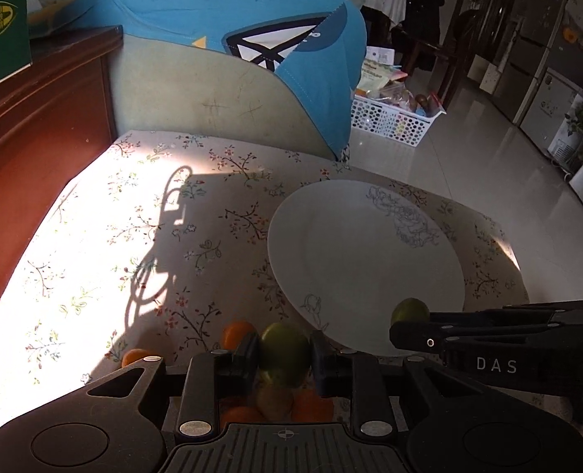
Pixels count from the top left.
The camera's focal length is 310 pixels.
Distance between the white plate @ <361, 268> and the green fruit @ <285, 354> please roughly 17.1 centimeters
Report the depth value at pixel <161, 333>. roughly 21.6 centimeters
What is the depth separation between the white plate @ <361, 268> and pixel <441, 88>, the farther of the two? roughly 159.5 centimeters
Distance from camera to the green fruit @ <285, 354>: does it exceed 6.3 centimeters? yep
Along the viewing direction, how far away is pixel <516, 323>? roughly 16.6 centimeters
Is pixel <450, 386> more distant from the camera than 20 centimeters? nope
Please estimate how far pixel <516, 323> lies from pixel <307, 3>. roughly 35.0 centimeters
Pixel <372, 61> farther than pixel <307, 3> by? roughly 74.4 centimeters
